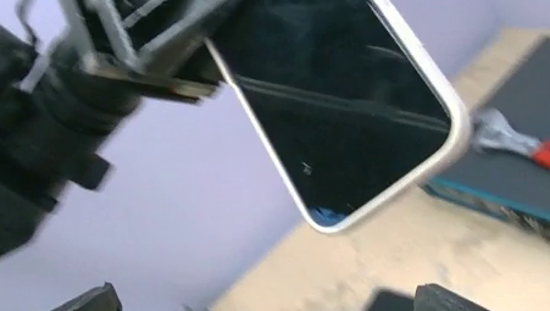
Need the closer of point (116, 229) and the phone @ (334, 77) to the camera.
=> The phone @ (334, 77).
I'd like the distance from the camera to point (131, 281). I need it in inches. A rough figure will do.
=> 32 in.
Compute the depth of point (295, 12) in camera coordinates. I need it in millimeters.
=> 210 mm.
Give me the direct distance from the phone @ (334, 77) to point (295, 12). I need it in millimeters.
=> 32 mm.
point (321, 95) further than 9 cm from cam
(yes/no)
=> Yes.
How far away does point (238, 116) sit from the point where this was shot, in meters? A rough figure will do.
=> 0.80 m.
